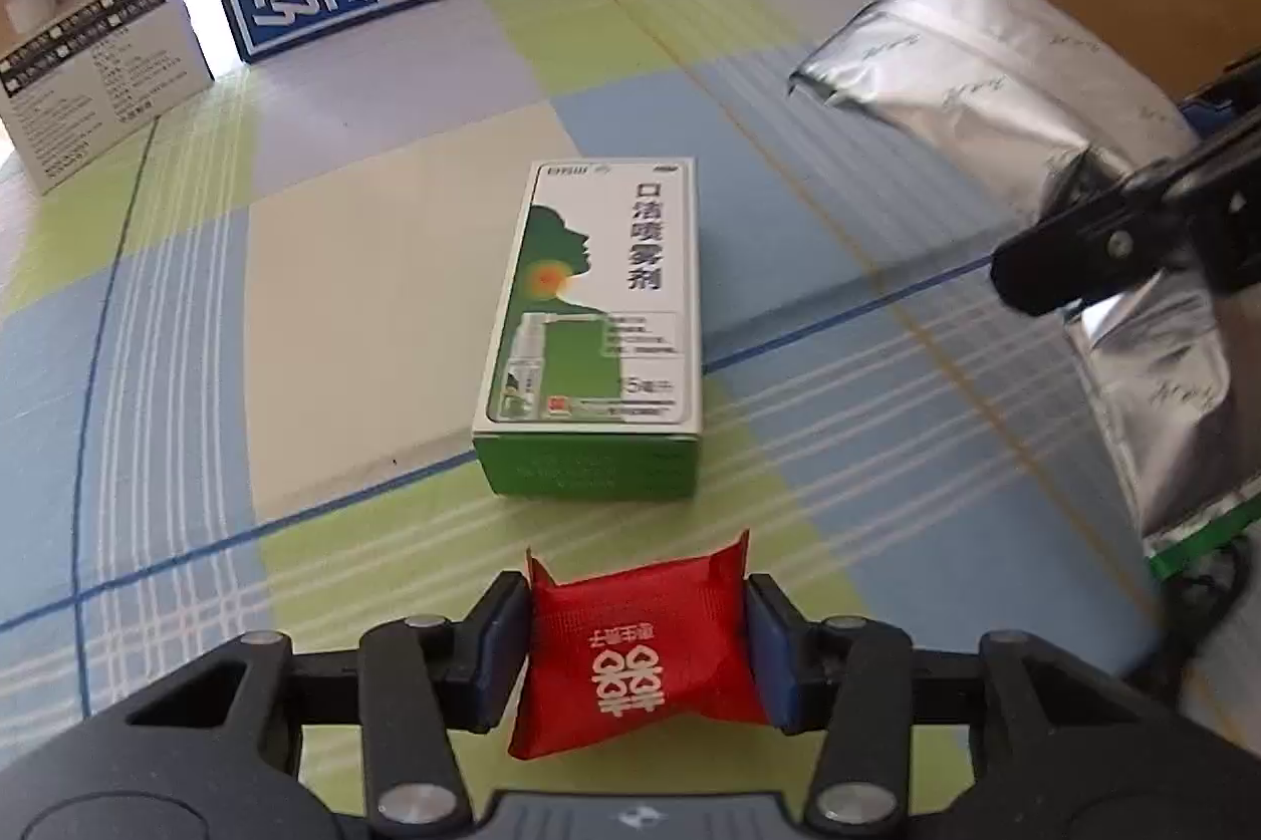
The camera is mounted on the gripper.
**Question:** Quick one: is the green box under 0.099 meters wide? (Y/N)
**Answer:** Y.

**Question:** How far from the camera would you say the green box is?
**Answer:** 0.179 meters.

**Question:** depth of the silver foil bag
**Answer:** 0.119 meters.

**Question:** Work out how far the small red candy packet is from the camera's viewpoint.
**Answer:** 0.138 meters.

